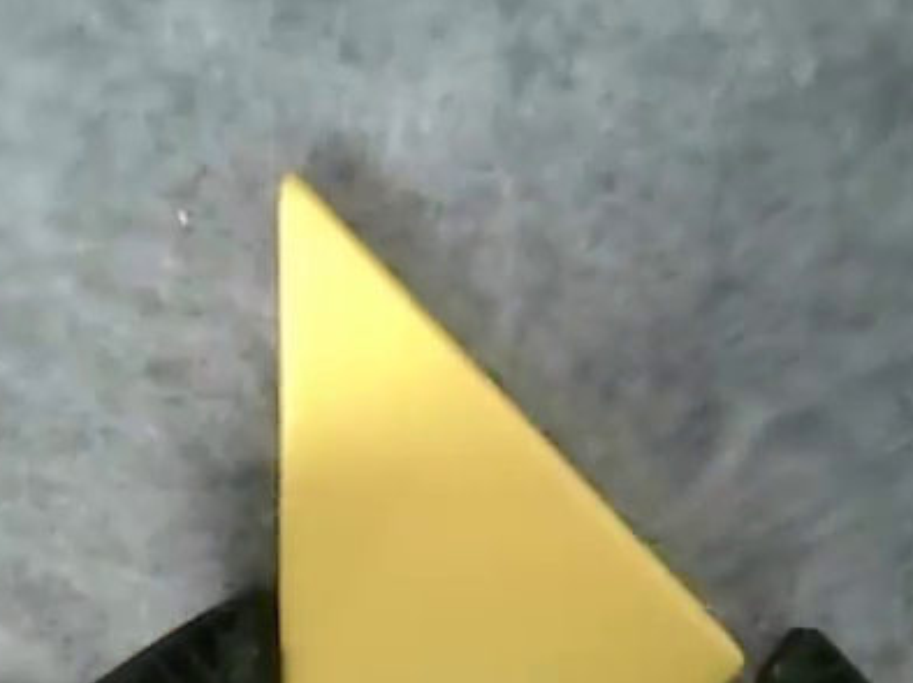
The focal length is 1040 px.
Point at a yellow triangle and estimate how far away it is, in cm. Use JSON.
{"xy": [487, 644], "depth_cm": 11.1}
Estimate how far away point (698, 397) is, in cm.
11.1
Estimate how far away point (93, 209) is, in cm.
10.4
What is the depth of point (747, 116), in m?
0.102
